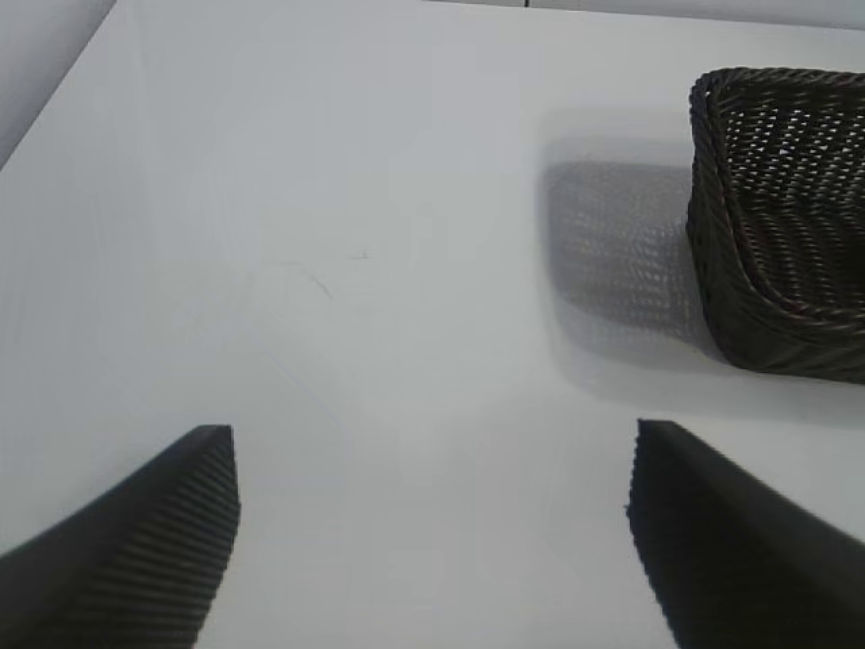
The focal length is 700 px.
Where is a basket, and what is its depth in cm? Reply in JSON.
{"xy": [776, 208], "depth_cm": 49.6}
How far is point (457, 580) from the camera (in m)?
0.338
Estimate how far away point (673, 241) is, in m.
0.484
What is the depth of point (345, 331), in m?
0.423
